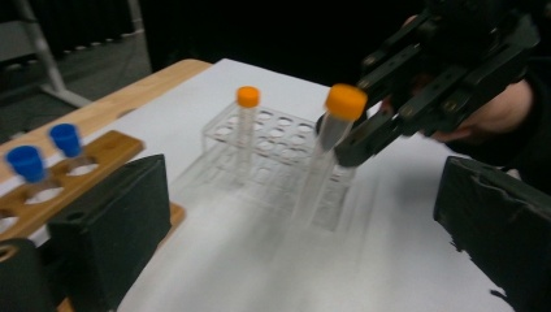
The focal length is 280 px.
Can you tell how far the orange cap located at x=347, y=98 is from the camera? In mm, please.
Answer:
149 millimeters
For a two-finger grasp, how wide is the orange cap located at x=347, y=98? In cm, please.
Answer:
2.0 centimeters
